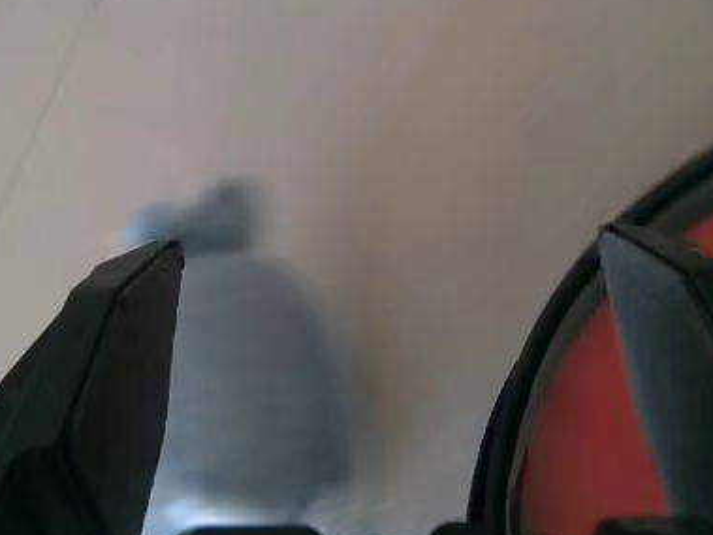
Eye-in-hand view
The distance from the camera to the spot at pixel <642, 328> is 11 cm.
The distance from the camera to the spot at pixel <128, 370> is 10 cm.
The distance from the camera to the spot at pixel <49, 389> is 8 cm.
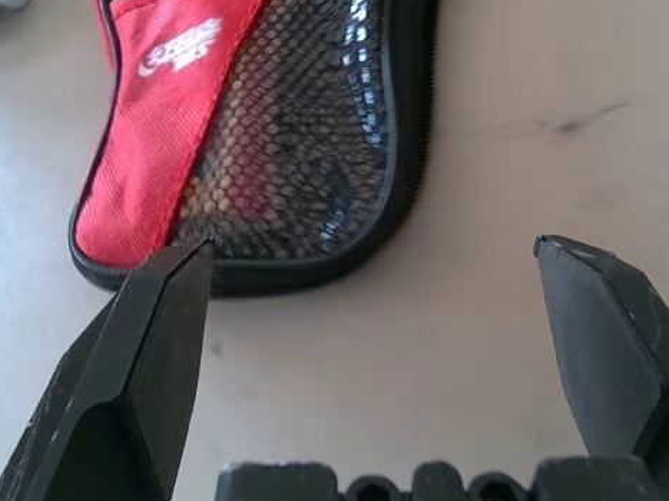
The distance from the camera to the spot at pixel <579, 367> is 10 cm.
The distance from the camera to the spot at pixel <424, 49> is 17 cm.
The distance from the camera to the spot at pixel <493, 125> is 16 cm.
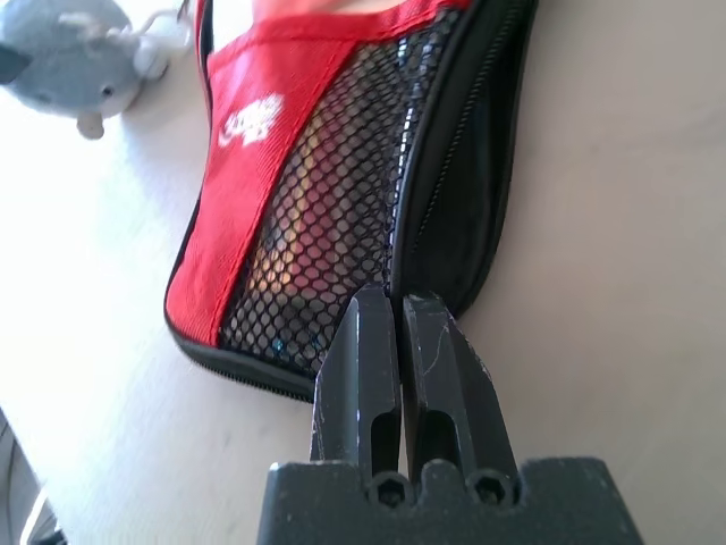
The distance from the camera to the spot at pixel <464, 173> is 13 cm.
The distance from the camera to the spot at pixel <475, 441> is 7 cm.
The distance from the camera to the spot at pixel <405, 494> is 6 cm.
